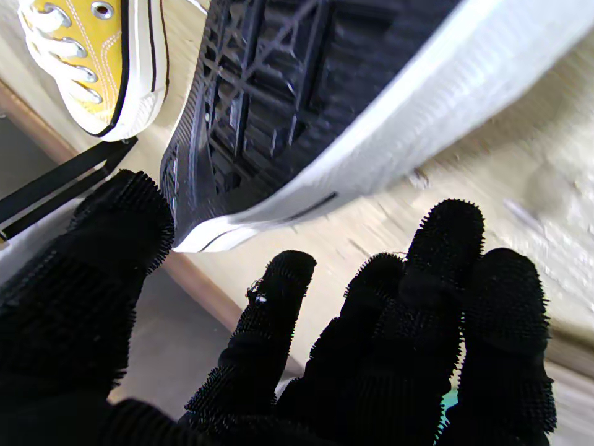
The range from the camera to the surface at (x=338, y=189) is 0.079 m.
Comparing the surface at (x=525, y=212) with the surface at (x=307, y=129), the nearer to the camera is the surface at (x=307, y=129).
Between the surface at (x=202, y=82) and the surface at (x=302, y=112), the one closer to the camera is the surface at (x=302, y=112).
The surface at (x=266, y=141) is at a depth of 0.084 m.
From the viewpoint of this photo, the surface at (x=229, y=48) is 0.093 m away.
